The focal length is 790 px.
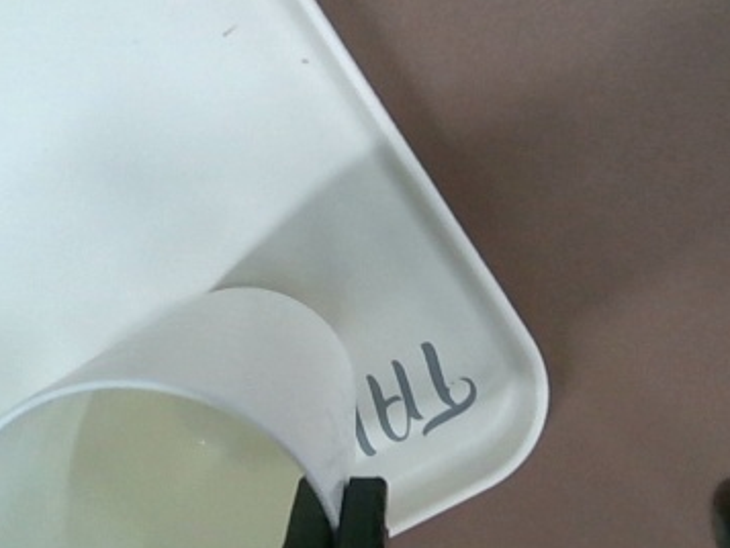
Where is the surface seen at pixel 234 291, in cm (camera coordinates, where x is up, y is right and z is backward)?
(-0.5, -3.6, -22.0)

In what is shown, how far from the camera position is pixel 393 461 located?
0.239 m

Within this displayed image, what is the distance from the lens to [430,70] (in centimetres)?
20.5

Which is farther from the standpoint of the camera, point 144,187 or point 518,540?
point 518,540

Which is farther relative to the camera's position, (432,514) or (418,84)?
(432,514)

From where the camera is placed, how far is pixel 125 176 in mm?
220

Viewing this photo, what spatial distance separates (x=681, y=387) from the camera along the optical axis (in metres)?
0.226

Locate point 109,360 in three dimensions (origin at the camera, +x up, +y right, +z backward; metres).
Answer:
(-0.017, -0.051, -0.161)

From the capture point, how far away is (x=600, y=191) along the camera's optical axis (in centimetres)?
21.1

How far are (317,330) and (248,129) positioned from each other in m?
0.057

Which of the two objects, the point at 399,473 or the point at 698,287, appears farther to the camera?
the point at 399,473

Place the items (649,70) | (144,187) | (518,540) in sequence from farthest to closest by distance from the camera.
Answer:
(518,540) → (144,187) → (649,70)

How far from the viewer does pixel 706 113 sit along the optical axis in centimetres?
20.1

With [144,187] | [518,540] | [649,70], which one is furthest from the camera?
[518,540]

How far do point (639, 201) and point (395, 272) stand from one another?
0.226ft

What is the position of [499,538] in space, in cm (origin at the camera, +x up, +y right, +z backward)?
(-8.2, 4.2, -24.8)

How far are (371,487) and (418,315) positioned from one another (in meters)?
0.075

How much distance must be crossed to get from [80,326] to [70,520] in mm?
71

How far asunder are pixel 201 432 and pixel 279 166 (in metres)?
0.078

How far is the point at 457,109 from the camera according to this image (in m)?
0.208

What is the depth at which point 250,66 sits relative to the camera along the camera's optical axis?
206mm

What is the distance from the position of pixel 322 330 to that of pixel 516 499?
0.083 meters

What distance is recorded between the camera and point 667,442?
232 mm
